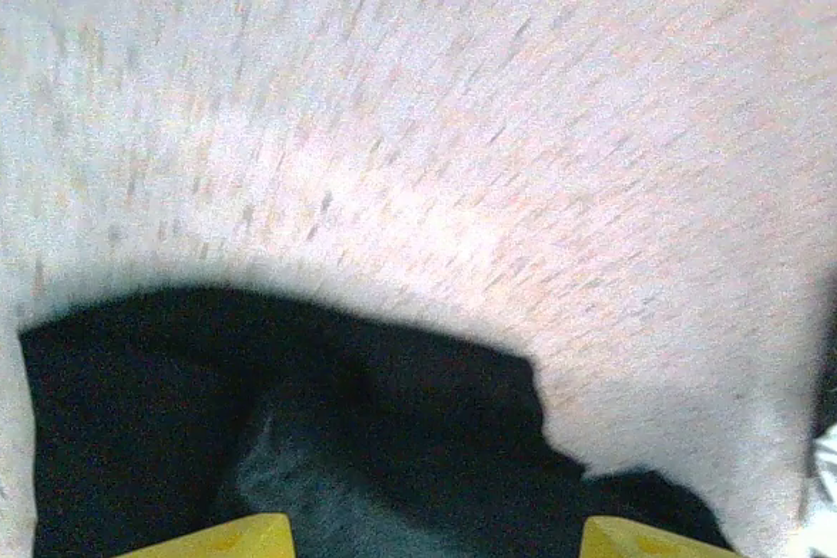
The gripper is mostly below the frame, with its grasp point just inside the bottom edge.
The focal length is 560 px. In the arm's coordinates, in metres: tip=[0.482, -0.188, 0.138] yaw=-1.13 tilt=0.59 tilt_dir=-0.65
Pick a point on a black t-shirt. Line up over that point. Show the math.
Black t-shirt: pixel (329, 413)
Where the gripper would land: (277, 388)
Error right in the picture: about 0.013 m
Error up in the picture: about -0.007 m
Picture right, in the arm's axes = (cos(yaw), sin(yaw)) = (cos(-1.13), sin(-1.13)) = (0.427, -0.904)
Picture up, in the arm's axes = (-sin(yaw), cos(yaw)) = (0.904, 0.427)
Move = error right * picture right + error up * picture up = 0.013 * (0.427, -0.904) + (-0.007) * (0.904, 0.427) = (-0.001, -0.015) m
Target = tip + move = (0.482, -0.188) + (-0.001, -0.015) = (0.481, -0.203) m
Length of the move = sqrt((-0.001)^2 + (-0.015)^2) = 0.015 m
Lined up to begin with (within 0.02 m)? 0.015 < 0.02, so yes
